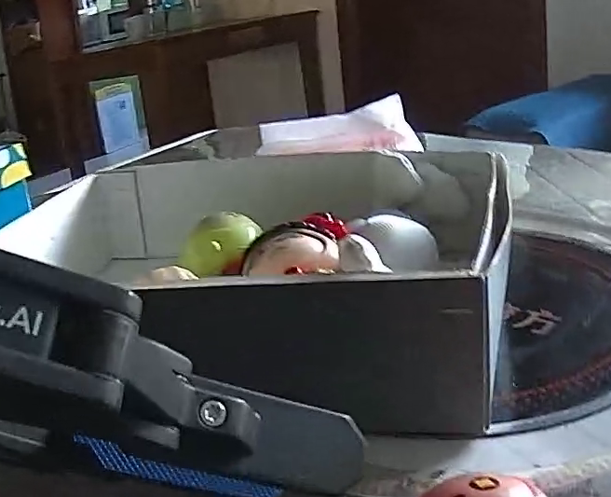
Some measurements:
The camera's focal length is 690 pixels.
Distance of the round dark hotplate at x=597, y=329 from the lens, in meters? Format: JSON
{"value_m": 0.33}
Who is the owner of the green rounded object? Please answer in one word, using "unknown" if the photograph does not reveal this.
Unknown
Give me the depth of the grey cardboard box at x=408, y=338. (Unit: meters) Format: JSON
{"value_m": 0.26}
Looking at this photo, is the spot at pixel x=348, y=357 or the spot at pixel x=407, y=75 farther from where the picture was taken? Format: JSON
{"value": "spot at pixel x=407, y=75"}
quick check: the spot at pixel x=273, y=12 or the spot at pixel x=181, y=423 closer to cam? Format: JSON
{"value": "spot at pixel x=181, y=423"}
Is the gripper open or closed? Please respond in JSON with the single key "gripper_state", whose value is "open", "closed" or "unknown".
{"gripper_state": "unknown"}
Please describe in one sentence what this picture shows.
An open box containing several rounded objects stands on a table, with part of a black gripper in the foreground and wooden furniture in the background.
